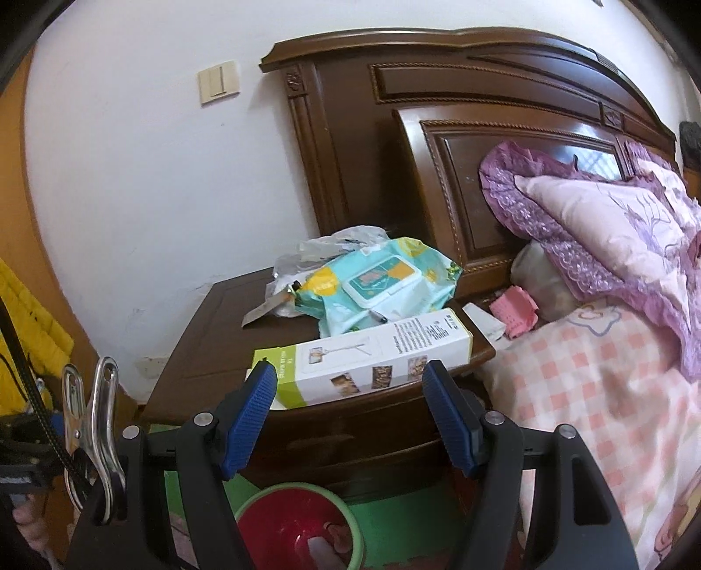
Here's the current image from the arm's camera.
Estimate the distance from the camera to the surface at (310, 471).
394 mm, roughly.
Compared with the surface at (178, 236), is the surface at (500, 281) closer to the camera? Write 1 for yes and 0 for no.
1
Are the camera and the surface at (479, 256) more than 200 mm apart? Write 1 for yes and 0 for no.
1
